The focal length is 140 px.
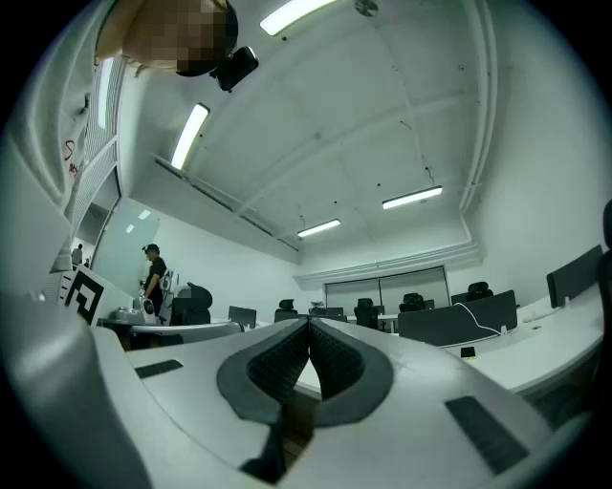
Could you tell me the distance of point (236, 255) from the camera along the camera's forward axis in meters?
3.479

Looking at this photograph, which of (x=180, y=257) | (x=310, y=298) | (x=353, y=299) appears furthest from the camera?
(x=310, y=298)

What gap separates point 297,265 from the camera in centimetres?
530.1

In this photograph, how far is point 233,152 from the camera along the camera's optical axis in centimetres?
228.8

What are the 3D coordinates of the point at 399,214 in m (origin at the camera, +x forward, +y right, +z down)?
(3.581, 2.510, -0.917)

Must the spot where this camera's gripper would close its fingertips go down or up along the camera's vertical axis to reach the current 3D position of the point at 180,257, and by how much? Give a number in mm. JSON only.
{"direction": "down", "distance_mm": 152}

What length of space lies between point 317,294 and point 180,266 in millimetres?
4019

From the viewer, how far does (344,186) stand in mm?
3042

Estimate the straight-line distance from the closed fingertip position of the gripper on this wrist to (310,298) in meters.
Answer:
5.125

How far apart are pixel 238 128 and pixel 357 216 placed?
3384 mm

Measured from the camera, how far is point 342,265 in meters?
4.429

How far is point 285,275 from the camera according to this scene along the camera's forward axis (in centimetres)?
466.2

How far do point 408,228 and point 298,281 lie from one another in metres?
3.914

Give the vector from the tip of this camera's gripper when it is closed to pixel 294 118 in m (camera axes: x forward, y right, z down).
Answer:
(1.693, -0.224, -2.055)

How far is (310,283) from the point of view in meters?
5.099

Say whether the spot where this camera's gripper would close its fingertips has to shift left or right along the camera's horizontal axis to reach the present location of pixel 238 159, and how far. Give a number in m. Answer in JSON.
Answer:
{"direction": "left", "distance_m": 1.386}

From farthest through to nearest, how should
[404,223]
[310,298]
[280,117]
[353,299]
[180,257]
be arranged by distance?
1. [310,298]
2. [353,299]
3. [404,223]
4. [180,257]
5. [280,117]

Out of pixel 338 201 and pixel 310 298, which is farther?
pixel 310 298

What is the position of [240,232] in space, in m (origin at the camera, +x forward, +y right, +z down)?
(3.765, -1.895, -0.409)

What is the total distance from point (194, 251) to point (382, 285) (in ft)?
15.816

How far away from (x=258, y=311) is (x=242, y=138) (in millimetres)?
3890

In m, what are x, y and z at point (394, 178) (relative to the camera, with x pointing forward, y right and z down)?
(2.658, 1.834, -1.488)

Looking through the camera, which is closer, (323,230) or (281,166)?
(281,166)

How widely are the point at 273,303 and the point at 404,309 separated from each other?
11.014 ft

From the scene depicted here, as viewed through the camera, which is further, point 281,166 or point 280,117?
point 281,166

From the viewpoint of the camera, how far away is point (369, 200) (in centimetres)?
312.1

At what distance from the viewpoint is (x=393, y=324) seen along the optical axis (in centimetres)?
270.1
